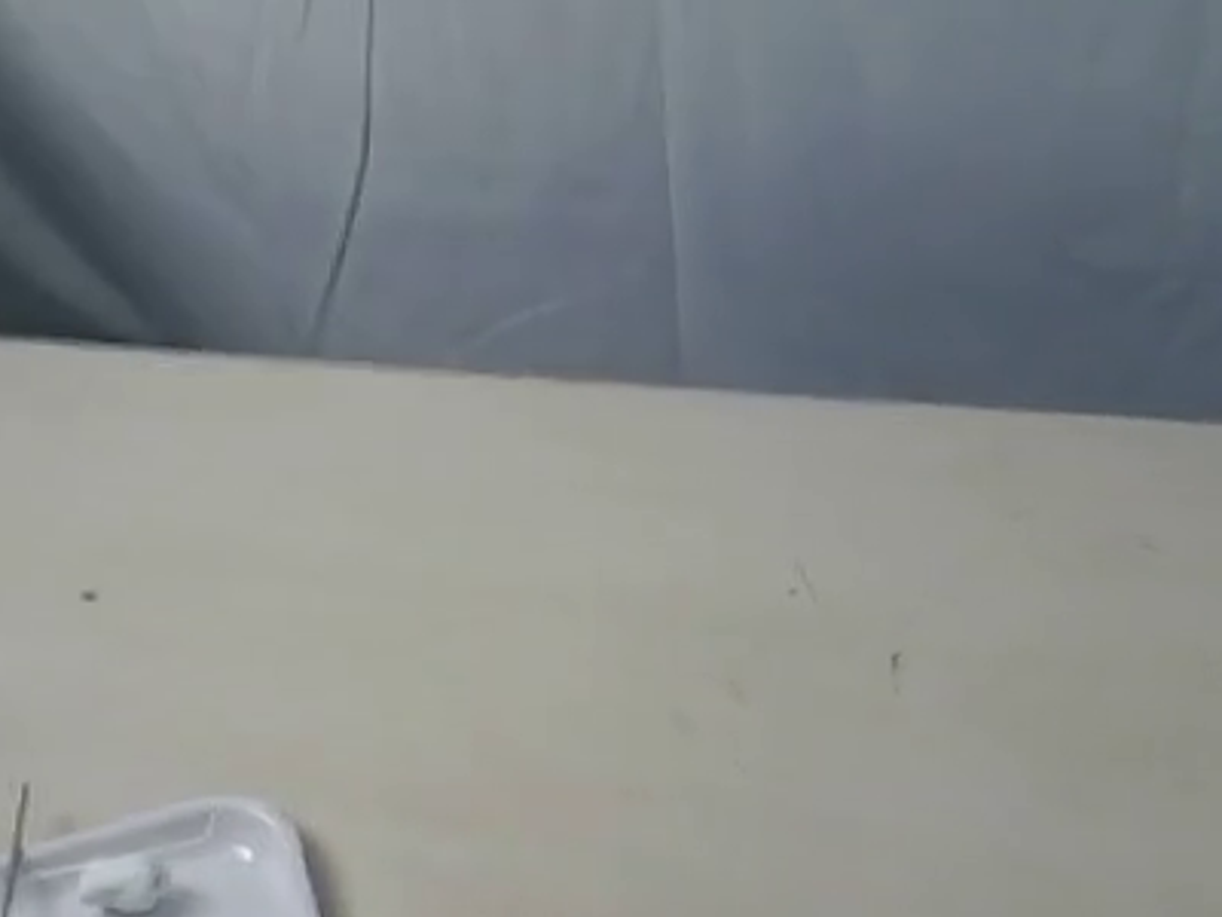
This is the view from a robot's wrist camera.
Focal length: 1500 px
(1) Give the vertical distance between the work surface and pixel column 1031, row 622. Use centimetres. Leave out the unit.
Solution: 0.0
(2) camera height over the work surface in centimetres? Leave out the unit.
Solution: 37.5
